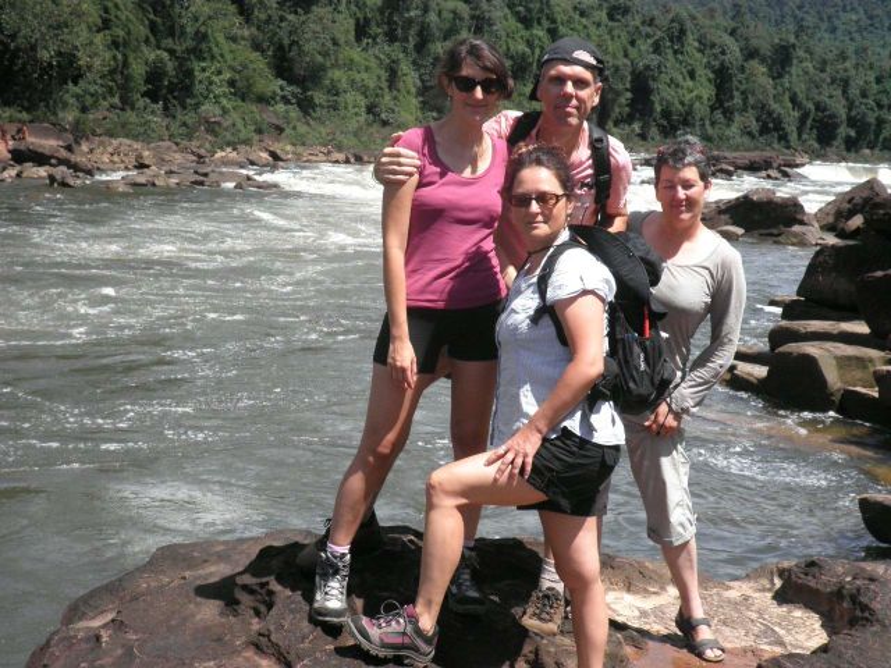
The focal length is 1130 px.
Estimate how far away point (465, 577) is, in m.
3.562
